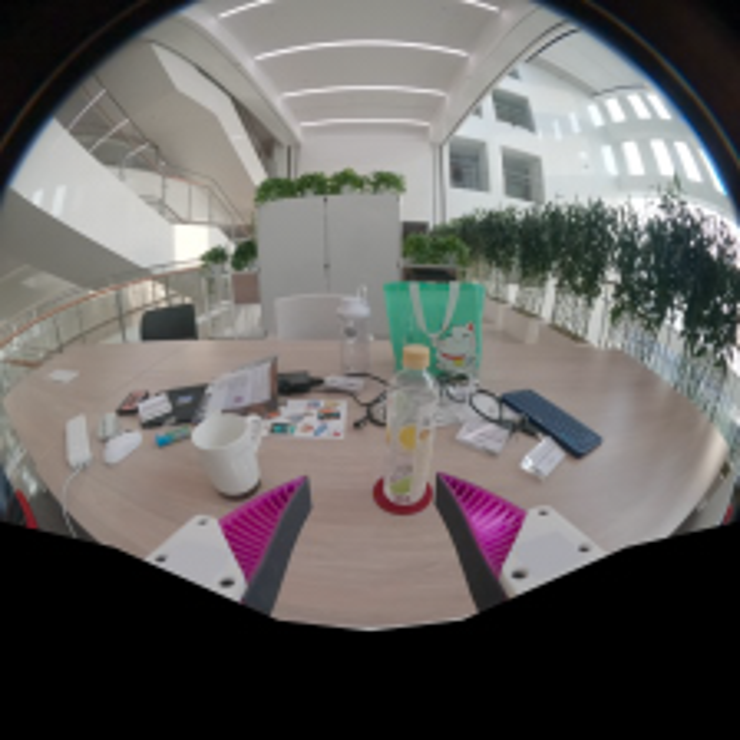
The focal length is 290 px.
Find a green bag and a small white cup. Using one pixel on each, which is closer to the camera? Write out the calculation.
Green bag: pixel (441, 318), depth ≈ 70.6 cm
Small white cup: pixel (236, 447), depth ≈ 34.3 cm
Compare the depths: 34.3 < 70.6
Closer: small white cup
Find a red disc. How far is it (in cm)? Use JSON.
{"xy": [378, 493], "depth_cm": 40.1}
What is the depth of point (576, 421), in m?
0.530
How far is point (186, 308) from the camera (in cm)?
149.3
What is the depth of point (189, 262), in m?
4.290
